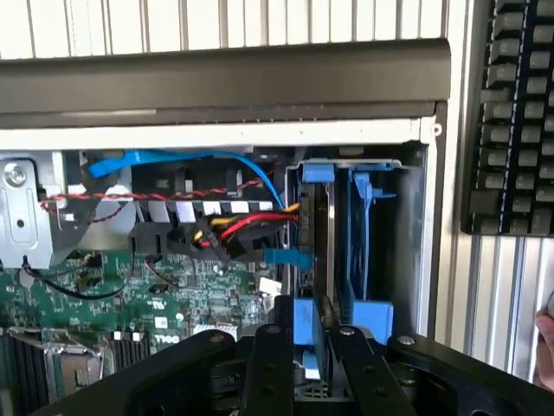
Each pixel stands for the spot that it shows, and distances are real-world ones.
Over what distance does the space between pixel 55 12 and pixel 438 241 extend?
0.411 meters

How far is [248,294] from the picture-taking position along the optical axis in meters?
0.340

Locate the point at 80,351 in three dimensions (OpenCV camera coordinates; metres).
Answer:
(-0.213, 0.151, 0.365)

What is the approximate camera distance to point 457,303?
1.112 ft

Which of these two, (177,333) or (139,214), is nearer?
(139,214)

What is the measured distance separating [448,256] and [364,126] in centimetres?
23.1

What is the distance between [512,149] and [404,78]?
187 mm

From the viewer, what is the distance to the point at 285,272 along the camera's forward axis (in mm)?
262

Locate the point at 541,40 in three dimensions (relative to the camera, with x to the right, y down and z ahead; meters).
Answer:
(0.207, -0.134, 0.263)

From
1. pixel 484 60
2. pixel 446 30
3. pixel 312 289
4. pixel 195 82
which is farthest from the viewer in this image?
pixel 446 30

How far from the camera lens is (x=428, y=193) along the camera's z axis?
0.535 feet

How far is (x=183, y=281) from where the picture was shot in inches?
13.63

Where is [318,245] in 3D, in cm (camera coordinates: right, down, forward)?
(2.3, 1.9, 18.8)

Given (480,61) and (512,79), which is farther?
(480,61)

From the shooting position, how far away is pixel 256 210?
0.243 m

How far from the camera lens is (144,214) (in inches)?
10.13

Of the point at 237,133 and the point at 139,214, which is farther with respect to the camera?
the point at 139,214

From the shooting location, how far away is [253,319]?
0.343 m

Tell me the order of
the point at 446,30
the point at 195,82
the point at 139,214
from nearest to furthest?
the point at 195,82 → the point at 139,214 → the point at 446,30

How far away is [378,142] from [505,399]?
0.370 feet

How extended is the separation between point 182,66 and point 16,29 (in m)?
0.310

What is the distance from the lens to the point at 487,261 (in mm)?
330

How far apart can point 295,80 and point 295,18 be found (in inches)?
8.11
